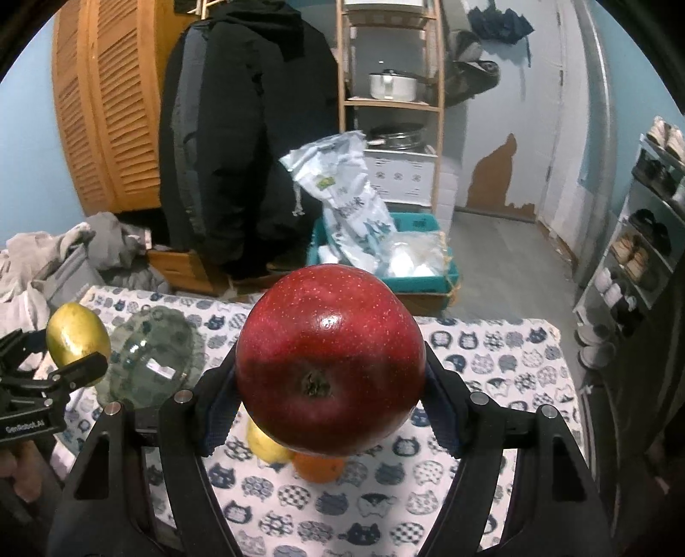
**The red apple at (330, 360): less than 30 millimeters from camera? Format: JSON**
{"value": false}

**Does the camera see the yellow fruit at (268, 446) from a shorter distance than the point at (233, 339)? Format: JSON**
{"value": true}

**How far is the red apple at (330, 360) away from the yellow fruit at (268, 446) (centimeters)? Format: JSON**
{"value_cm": 26.5}

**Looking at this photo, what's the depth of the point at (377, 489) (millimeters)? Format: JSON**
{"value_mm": 250}

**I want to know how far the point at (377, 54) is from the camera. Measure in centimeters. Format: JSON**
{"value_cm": 71.8}

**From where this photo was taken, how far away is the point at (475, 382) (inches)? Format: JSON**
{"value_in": 13.9}

